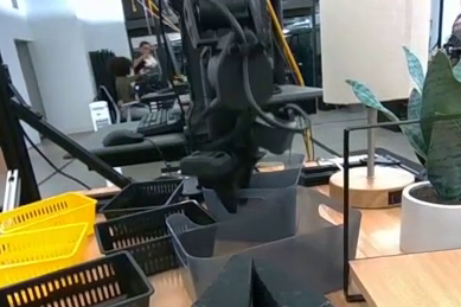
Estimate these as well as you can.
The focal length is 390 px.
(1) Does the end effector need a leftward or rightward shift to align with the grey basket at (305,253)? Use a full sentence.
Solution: With respect to the fingers, the grey basket at (305,253) is located on the right.
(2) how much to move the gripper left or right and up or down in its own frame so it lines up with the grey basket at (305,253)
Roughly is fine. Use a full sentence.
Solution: In the gripper frame, pointing the fingers straight at the grey basket at (305,253) calls for a shift of 8 centimetres right and 13 centimetres down.
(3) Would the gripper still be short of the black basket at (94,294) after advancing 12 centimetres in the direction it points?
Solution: yes
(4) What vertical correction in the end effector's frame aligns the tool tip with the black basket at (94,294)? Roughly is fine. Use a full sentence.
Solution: The up/down offset of the black basket at (94,294) from the tool axis, in the tool frame, is 20 centimetres down.
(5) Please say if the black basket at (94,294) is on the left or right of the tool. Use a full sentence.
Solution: Aligning the TCP with the black basket at (94,294) requires a shift to the left.
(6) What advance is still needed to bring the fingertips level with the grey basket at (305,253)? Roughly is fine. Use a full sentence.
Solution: The remaining forward travel before the fingers are even with the grey basket at (305,253) is 25 centimetres.
